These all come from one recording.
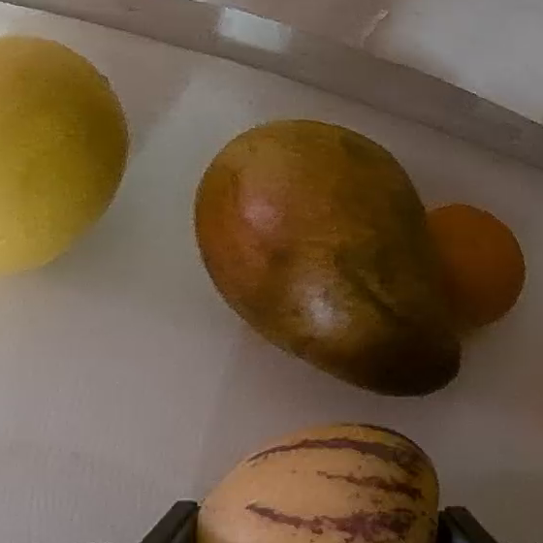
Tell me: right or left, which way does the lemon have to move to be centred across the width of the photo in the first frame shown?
Right
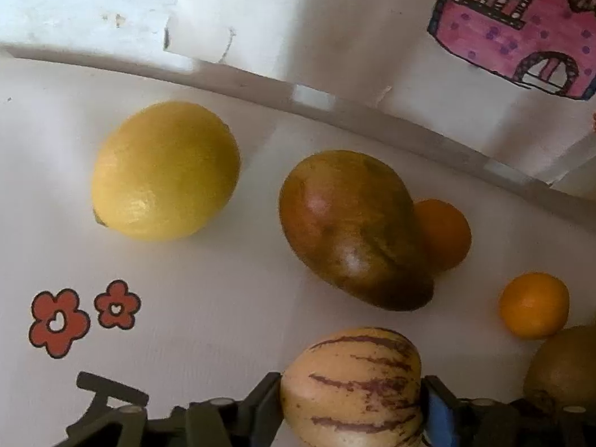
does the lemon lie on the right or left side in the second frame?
Left
